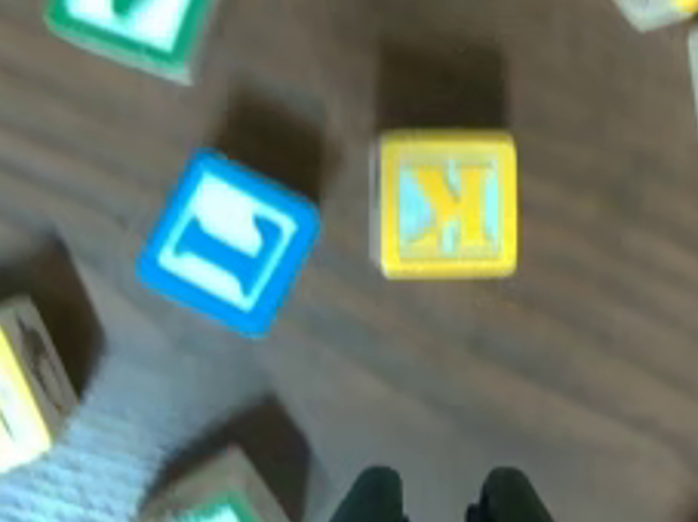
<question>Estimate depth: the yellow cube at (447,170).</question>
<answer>Approximately 21.9 centimetres.</answer>
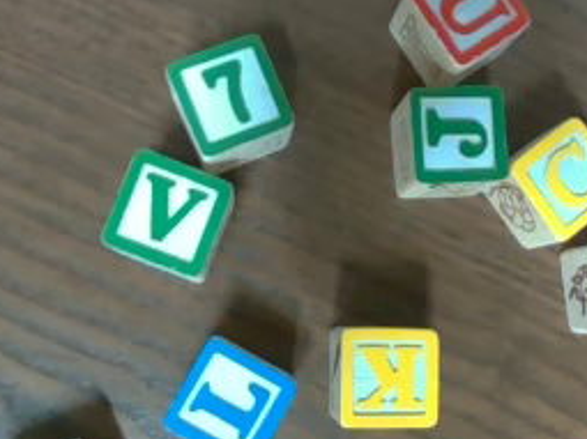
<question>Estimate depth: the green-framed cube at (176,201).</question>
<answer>Approximately 21.7 centimetres.</answer>
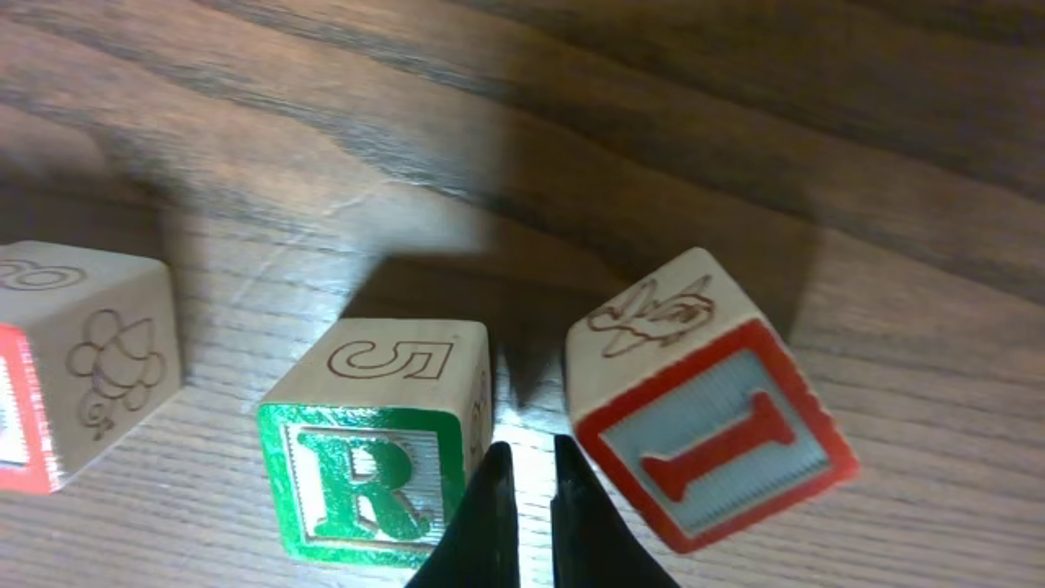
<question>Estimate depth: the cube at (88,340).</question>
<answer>Approximately 8.4 centimetres.</answer>
